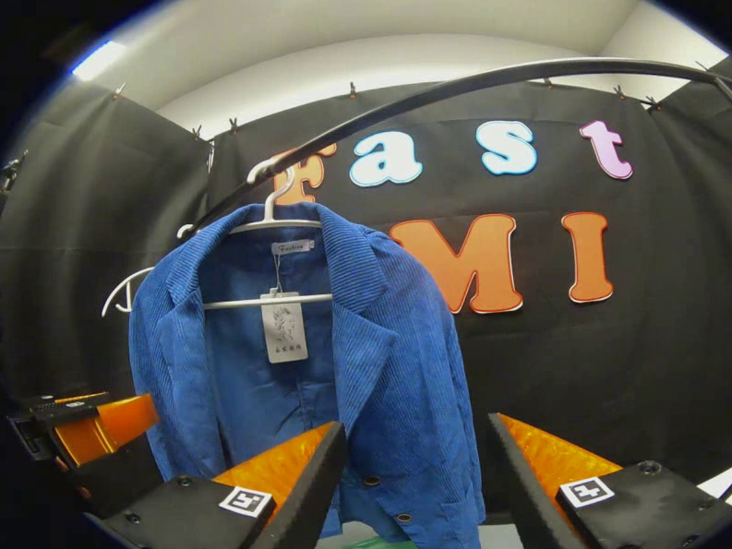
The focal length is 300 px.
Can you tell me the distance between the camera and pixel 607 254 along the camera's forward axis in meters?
0.73

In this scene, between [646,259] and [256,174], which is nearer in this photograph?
[256,174]

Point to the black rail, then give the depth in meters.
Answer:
[461,87], 0.203 meters

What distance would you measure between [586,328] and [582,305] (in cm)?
9.0

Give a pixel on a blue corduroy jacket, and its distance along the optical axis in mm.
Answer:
(387, 382), 323 mm

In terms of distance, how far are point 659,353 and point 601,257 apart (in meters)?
0.51

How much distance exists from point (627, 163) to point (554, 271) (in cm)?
62.8

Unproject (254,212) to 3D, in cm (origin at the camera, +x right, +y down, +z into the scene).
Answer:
(-14.0, -8.8, 34.3)

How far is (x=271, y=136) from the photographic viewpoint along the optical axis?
96.7cm

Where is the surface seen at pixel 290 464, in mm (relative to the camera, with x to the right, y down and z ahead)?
(-34, 84, 93)

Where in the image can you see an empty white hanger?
(138,274)

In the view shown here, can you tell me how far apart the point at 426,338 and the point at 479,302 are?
1.841ft

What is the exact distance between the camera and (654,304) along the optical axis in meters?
0.67

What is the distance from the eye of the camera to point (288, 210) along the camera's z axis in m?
0.36

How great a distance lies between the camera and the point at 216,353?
330 millimetres

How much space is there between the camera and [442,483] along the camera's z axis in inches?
11.34

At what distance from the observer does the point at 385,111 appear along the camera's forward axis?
0.825 feet

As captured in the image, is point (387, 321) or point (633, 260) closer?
point (387, 321)

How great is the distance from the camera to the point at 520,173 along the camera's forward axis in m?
0.83

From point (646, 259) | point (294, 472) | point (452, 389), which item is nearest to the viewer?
point (294, 472)
